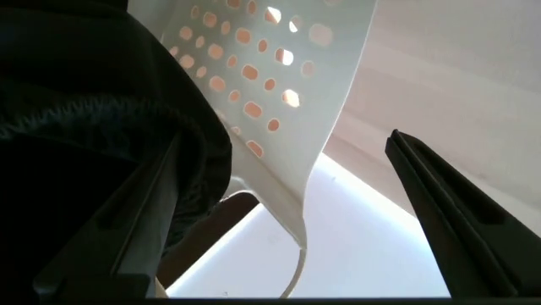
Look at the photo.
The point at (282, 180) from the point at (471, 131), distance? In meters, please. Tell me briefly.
The 3D distance between the point at (282, 180) and the point at (471, 131) comes to 0.363 m.
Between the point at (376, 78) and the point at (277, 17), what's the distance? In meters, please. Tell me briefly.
The point at (376, 78) and the point at (277, 17) sit about 0.297 m from each other.
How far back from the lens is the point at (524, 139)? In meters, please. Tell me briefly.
In camera coordinates, the point at (524, 139) has a depth of 0.393 m.
